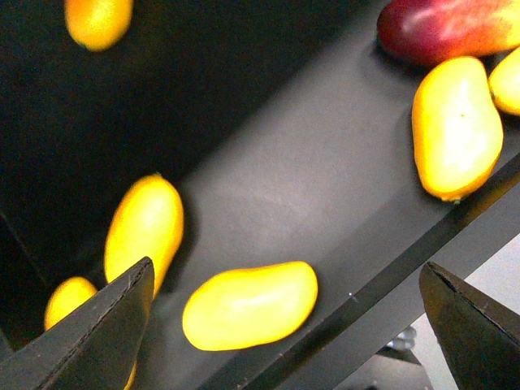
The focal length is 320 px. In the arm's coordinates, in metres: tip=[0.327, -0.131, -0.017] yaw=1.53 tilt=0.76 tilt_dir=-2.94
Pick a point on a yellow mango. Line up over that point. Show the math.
Yellow mango: pixel (250, 305)
Going straight down, the gripper lands at: (313, 269)
Gap right in the picture: about -0.043 m
Gap up in the picture: about -0.025 m
Picture right, in the arm's axes = (cos(yaw), sin(yaw)) = (cos(1.53), sin(1.53)) = (0.041, 0.999)
Picture up, in the arm's axes = (-sin(yaw), cos(yaw)) = (-0.999, 0.041)
Move = gap right * picture right + gap up * picture up = -0.043 * (0.041, 0.999) + (-0.025) * (-0.999, 0.041) = (0.023, -0.044) m
Target = tip + move = (0.327, -0.131) + (0.023, -0.044) = (0.350, -0.175) m
Length of the move = sqrt(0.023^2 + (-0.044)^2) = 0.050 m
Already lined up (within 0.02 m)? 0.050 >= 0.02, so no
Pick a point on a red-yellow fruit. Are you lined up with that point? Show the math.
Red-yellow fruit: pixel (447, 28)
Going straight down, the gripper lands at: (313, 269)
Gap right in the picture: about 0.095 m
Gap up in the picture: about 0.165 m
Picture right, in the arm's axes = (cos(yaw), sin(yaw)) = (cos(1.53), sin(1.53)) = (0.041, 0.999)
Picture up, in the arm's axes = (-sin(yaw), cos(yaw)) = (-0.999, 0.041)
Move = gap right * picture right + gap up * picture up = 0.095 * (0.041, 0.999) + 0.165 * (-0.999, 0.041) = (-0.161, 0.102) m
Target = tip + move = (0.327, -0.131) + (-0.161, 0.102) = (0.166, -0.029) m
Length of the move = sqrt((-0.161)^2 + 0.102^2) = 0.191 m
Lined up (within 0.02 m)? 0.191 >= 0.02, so no
